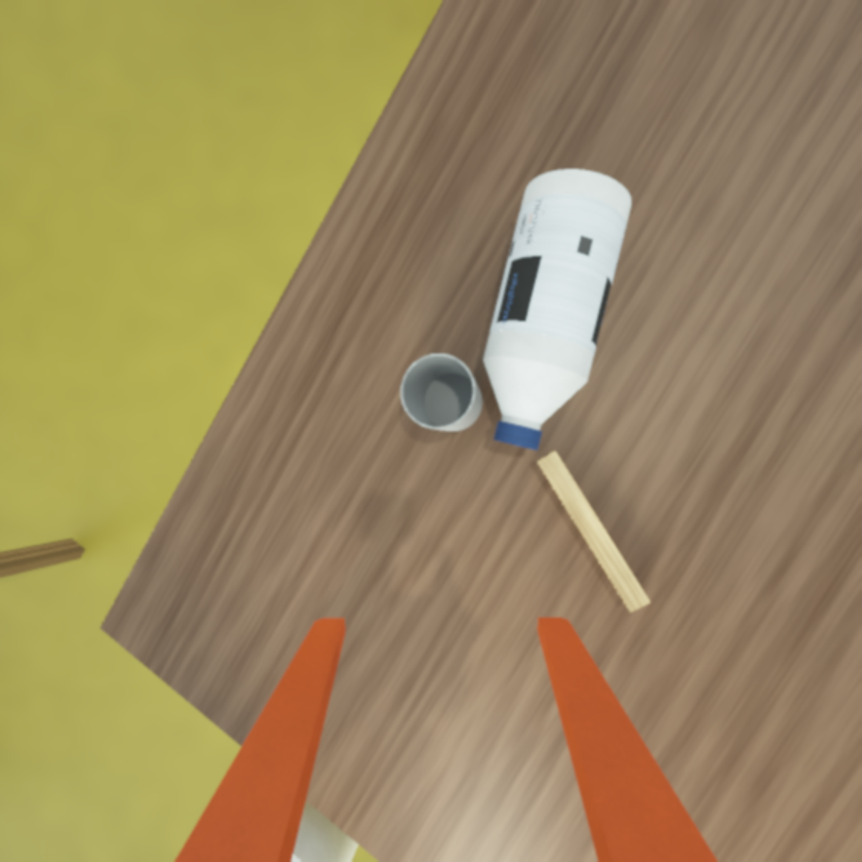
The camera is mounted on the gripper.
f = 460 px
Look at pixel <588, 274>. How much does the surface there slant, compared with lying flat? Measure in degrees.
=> about 32°
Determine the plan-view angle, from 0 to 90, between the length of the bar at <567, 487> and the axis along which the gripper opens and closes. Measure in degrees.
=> about 60°
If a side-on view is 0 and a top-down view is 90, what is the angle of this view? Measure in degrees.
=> about 78°
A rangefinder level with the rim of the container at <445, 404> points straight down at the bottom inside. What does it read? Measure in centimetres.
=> about 6.0 centimeters
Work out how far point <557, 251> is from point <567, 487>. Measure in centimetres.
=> about 15.1 centimeters
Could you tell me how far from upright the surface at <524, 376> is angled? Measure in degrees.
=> about 56°
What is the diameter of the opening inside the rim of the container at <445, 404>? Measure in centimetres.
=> about 4.5 centimeters
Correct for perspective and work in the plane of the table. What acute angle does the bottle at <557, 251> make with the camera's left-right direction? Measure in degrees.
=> about 76°
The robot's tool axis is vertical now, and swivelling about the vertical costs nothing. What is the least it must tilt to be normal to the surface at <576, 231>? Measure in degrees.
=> about 8°
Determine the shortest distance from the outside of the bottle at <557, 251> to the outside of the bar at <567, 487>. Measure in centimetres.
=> about 1.0 centimeters
